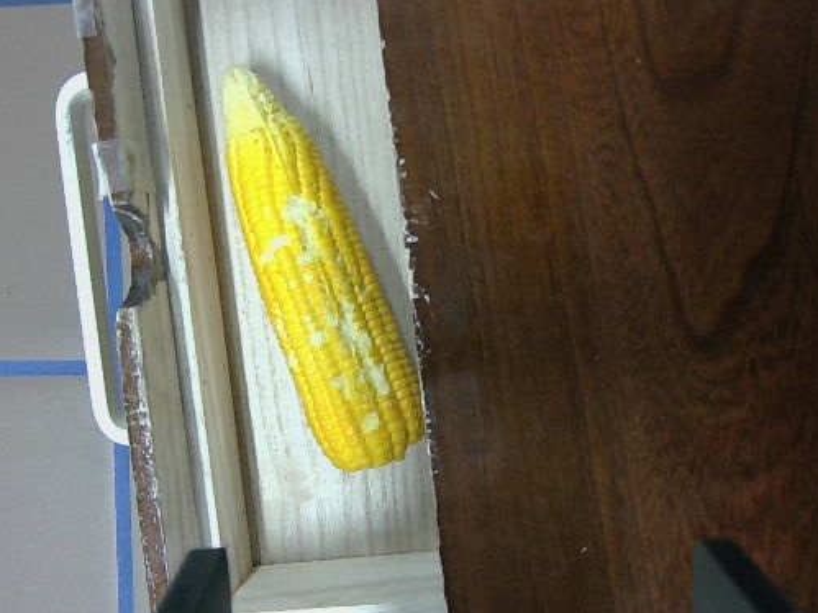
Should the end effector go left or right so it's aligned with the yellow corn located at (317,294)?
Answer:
left
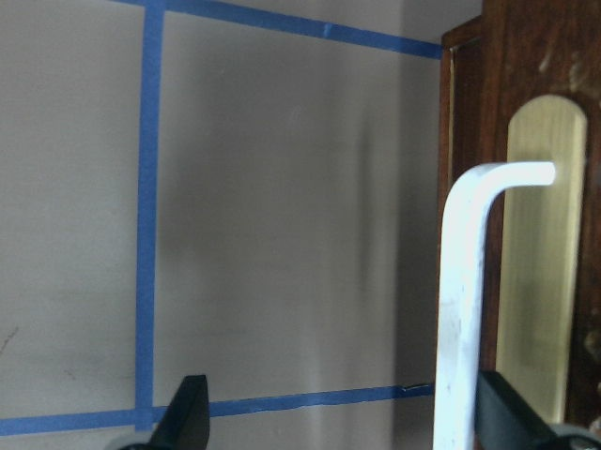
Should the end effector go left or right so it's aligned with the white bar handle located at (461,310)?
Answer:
right
